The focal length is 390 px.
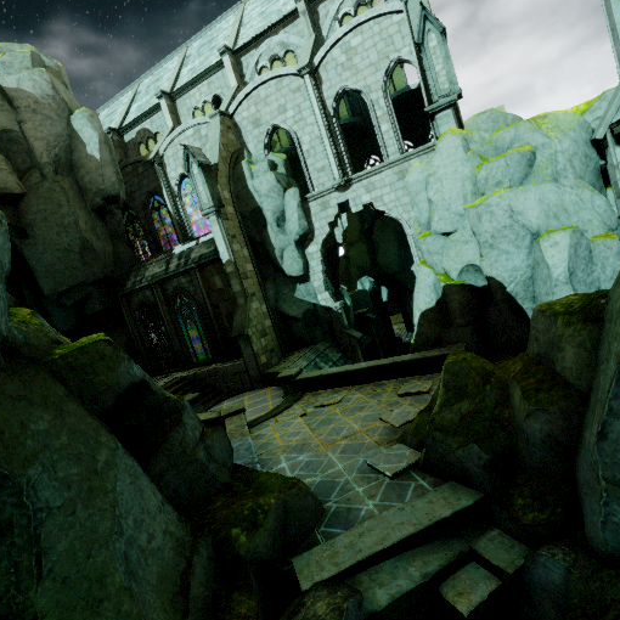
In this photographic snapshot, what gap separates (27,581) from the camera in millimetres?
4037

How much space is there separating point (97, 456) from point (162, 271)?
19.5m

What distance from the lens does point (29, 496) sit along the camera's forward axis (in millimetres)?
4369

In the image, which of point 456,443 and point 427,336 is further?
point 427,336

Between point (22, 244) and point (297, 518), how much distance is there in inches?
902

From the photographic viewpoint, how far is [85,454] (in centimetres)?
543

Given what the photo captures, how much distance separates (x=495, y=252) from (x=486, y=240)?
1.61 feet

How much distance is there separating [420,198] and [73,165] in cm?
2086

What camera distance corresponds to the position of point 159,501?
6.31 m

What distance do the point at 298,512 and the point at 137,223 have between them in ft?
147

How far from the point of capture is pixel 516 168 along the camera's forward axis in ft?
40.7

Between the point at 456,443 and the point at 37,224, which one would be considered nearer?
the point at 456,443

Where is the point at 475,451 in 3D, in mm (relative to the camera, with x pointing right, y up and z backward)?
(3009, -2569, -7178)

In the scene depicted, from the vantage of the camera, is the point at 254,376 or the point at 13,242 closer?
the point at 254,376

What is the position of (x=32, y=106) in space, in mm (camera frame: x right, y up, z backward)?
(-16109, 11814, -22010)

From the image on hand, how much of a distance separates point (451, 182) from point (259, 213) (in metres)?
11.6

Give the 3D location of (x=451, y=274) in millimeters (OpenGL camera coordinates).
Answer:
(5356, 1370, -14902)

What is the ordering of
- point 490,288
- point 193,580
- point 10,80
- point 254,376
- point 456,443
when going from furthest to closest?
point 10,80 > point 254,376 > point 490,288 > point 456,443 > point 193,580

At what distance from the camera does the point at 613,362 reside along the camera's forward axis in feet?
16.0

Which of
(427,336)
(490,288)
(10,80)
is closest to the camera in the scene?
(490,288)

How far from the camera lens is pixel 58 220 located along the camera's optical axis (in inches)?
864

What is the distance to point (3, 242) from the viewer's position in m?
6.71

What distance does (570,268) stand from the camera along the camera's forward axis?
36.6 ft
